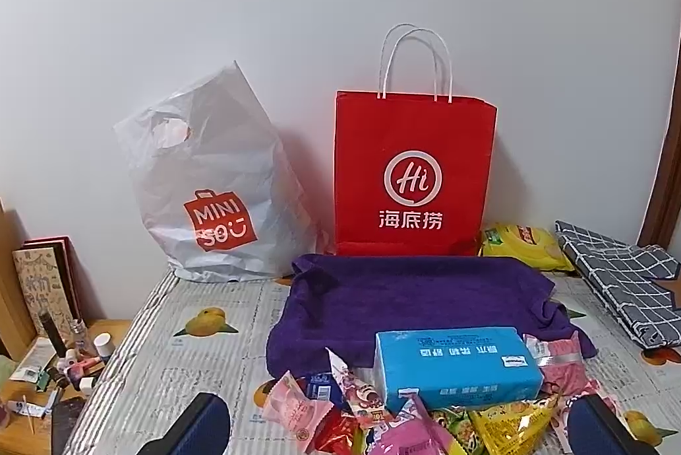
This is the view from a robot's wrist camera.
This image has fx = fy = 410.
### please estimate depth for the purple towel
That's 55.1 cm.

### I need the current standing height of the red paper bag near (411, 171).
It's 26.1 cm tall.

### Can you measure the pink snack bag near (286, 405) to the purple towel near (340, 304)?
About 21.6 cm apart.

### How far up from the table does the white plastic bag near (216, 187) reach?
It stands 28.6 cm high.

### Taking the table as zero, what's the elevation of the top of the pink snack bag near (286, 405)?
It reaches 3.8 cm.

